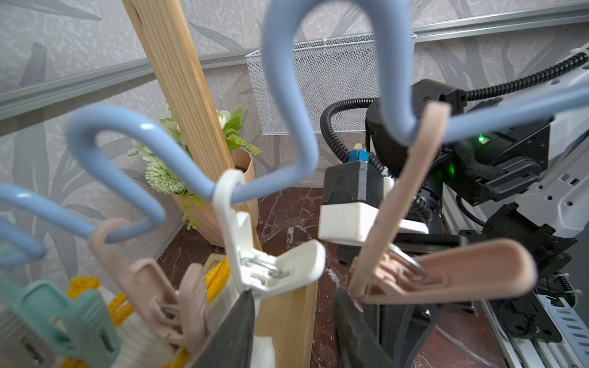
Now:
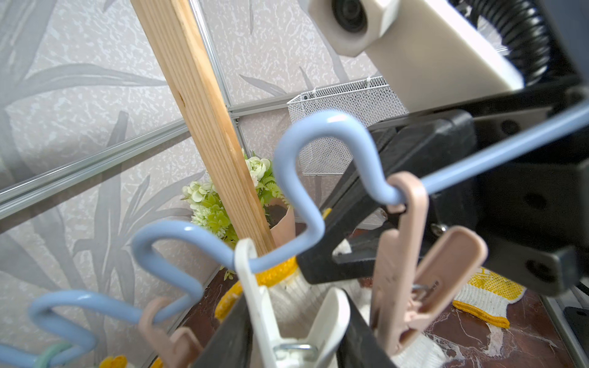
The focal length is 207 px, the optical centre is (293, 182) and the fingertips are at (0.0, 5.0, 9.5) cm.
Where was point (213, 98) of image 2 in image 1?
[176, 16]
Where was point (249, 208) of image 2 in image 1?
[216, 145]
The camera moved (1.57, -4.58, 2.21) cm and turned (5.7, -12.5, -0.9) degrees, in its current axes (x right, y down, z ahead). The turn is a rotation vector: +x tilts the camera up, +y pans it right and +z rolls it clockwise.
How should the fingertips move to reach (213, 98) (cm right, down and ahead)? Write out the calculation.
Same point in image 1: (176, 16)
Lens distortion: small, but non-square pixels can throw off triangulation
Depth by eye ≈ 19.1 cm
Right of the camera ≈ -7.4 cm
Down from the camera ≈ -7.3 cm
Offset = (right, down, depth) - fingertips = (-7.4, -7.3, 19.1) - (0.0, 5.0, 9.5) = (-7.4, -12.3, 9.6) cm
Between the fingers? no
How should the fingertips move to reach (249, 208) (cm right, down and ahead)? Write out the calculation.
Same point in image 1: (216, 145)
Lens distortion: small, but non-square pixels can throw off triangulation
Depth by eye ≈ 24.6 cm
Right of the camera ≈ -5.2 cm
Down from the camera ≈ 2.8 cm
Offset = (right, down, depth) - fingertips = (-5.2, 2.8, 24.6) - (0.0, 5.0, 9.5) = (-5.2, -2.2, 15.1) cm
Between the fingers? no
